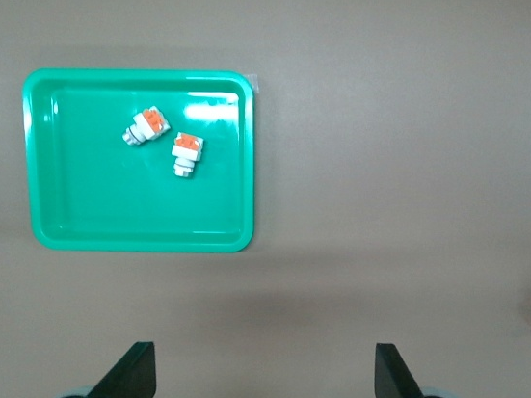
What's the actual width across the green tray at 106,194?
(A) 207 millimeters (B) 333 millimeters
(B)
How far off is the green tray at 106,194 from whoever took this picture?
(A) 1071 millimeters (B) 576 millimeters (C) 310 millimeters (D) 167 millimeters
(B)
